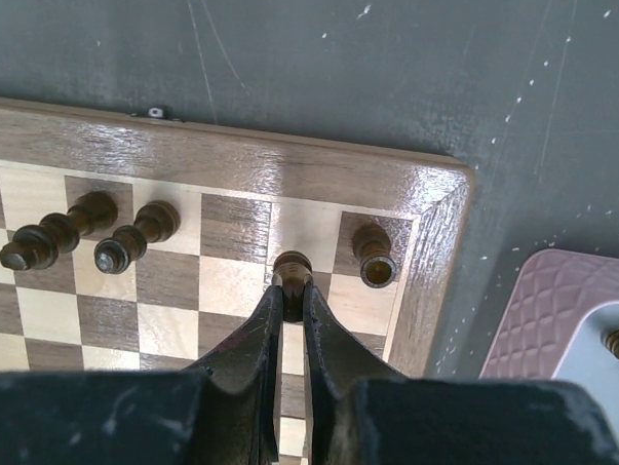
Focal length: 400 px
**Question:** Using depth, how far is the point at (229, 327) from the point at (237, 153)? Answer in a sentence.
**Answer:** Taking depth into account, the point at (229, 327) and the point at (237, 153) are 8.6 cm apart.

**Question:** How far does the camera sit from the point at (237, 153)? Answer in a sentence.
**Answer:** From the lens, the point at (237, 153) is about 16.7 cm away.

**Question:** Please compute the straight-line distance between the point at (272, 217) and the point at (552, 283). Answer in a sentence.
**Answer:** The point at (272, 217) and the point at (552, 283) are 12.9 cm apart.

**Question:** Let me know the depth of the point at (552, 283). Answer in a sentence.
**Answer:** The point at (552, 283) lies at roughly 18.1 cm from the camera.

